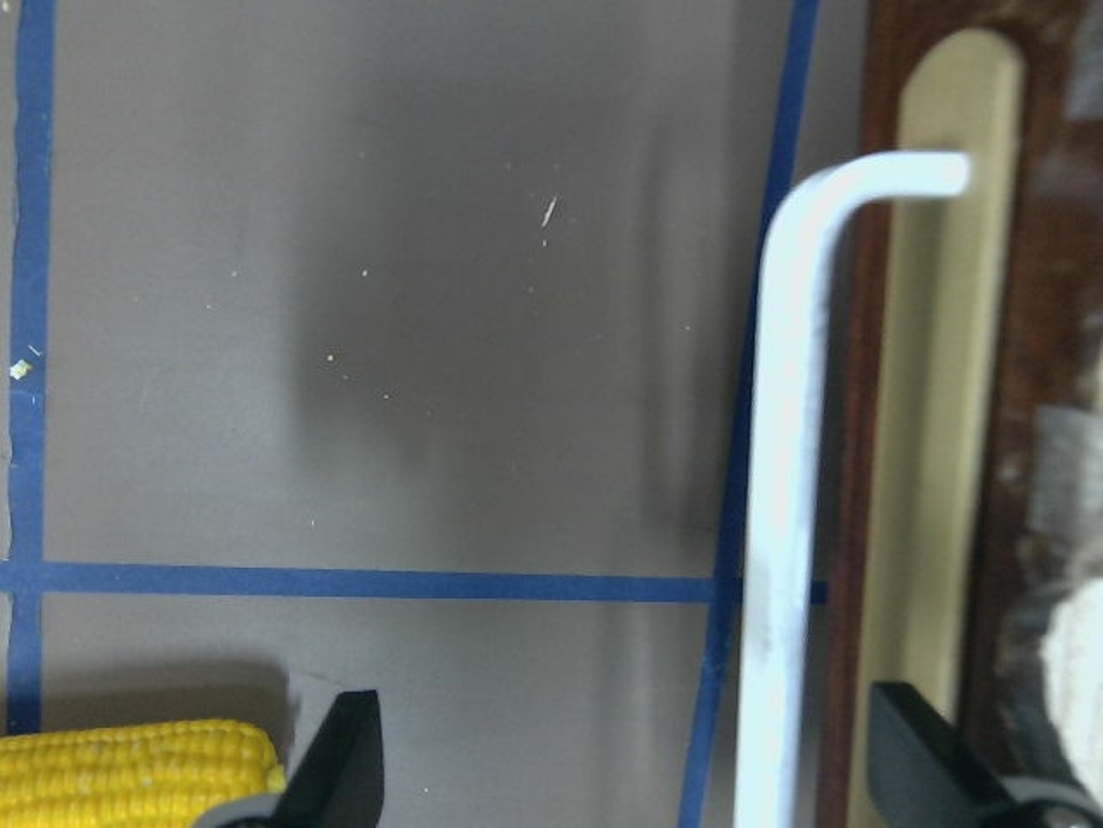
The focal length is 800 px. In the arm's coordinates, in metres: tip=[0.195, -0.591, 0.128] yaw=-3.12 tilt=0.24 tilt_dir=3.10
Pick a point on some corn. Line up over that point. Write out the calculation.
Corn: at (147, 775)
Going straight down, the gripper lands at: (506, 531)
Offset right in the image ≈ -0.116 m
Offset up in the image ≈ -0.057 m
Image right, in the arm's axes = (cos(yaw), sin(yaw)) = (cos(-3.12), sin(-3.12)) = (-1.000, -0.022)
Image up, in the arm's axes = (-sin(yaw), cos(yaw)) = (0.022, -1.000)
Move = offset right * image right + offset up * image up = -0.116 * (-1.000, -0.022) + (-0.057) * (0.022, -1.000) = (0.115, 0.060) m
Goal = tip + move = (0.195, -0.591) + (0.115, 0.060) = (0.310, -0.531) m
Distance to move = sqrt(0.115^2 + 0.060^2) = 0.130 m
Lined up before moving (within 0.02 m)? 0.130 >= 0.02, so no
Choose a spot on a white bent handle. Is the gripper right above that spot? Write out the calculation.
White bent handle: at (795, 294)
Going straight down, the gripper lands at: (506, 531)
Offset right in the image ≈ 0.027 m
Offset up in the image ≈ 0.080 m
Image right, in the arm's axes = (cos(yaw), sin(yaw)) = (cos(-3.12), sin(-3.12)) = (-1.000, -0.022)
Image up, in the arm's axes = (-sin(yaw), cos(yaw)) = (0.022, -1.000)
Move = offset right * image right + offset up * image up = 0.027 * (-1.000, -0.022) + 0.080 * (0.022, -1.000) = (-0.025, -0.081) m
Goal = tip + move = (0.195, -0.591) + (-0.025, -0.081) = (0.170, -0.672) m
Distance to move = sqrt((-0.025)^2 + (-0.081)^2) = 0.085 m
Lined up (within 0.02 m)? 0.085 >= 0.02, so no
